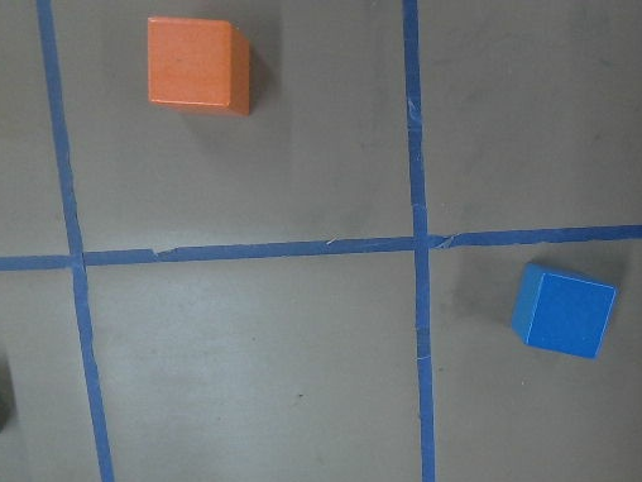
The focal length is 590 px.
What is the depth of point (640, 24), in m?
0.387
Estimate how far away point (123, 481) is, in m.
0.450
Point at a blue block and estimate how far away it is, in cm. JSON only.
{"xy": [563, 309], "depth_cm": 37.4}
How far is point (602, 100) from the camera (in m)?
0.396
